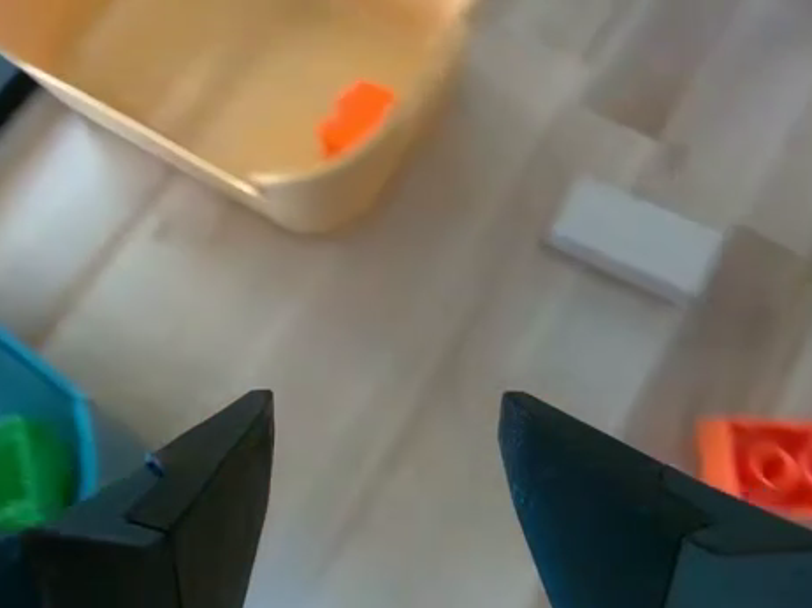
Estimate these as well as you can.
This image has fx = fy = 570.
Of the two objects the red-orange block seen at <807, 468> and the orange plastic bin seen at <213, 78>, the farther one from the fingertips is the orange plastic bin.
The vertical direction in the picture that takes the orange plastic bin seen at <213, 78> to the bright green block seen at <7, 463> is down.
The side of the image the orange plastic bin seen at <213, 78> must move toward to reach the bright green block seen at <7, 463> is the left.
